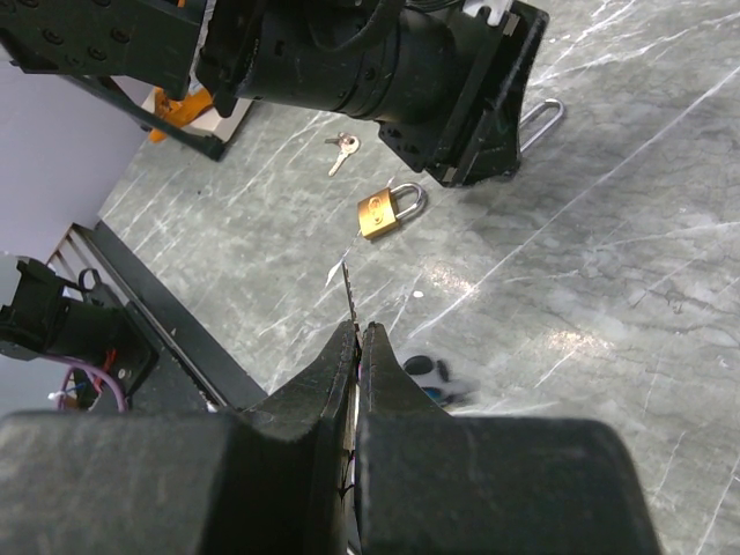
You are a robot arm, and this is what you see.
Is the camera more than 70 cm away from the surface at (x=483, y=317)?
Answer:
No
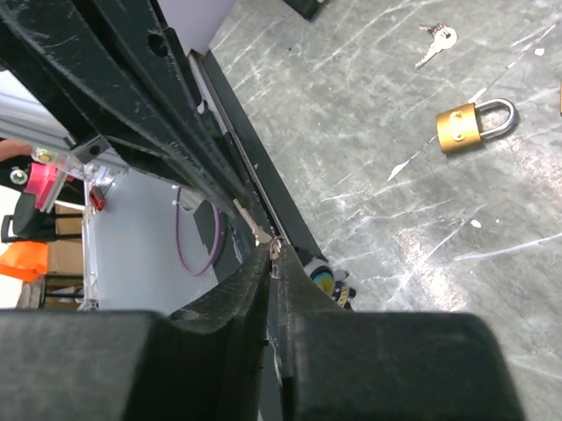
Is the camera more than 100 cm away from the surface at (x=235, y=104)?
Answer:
No
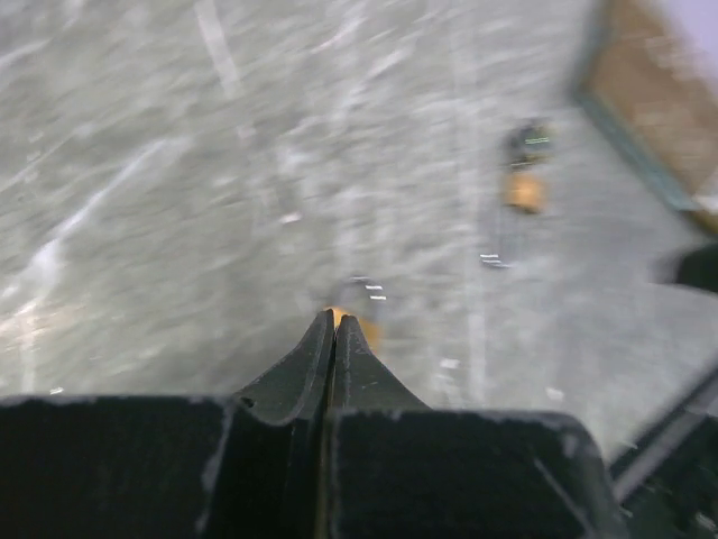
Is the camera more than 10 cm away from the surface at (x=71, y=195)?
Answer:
Yes
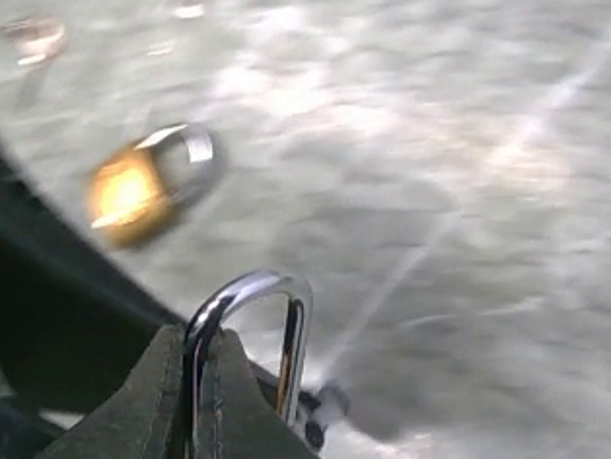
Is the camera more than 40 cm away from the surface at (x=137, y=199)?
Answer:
No
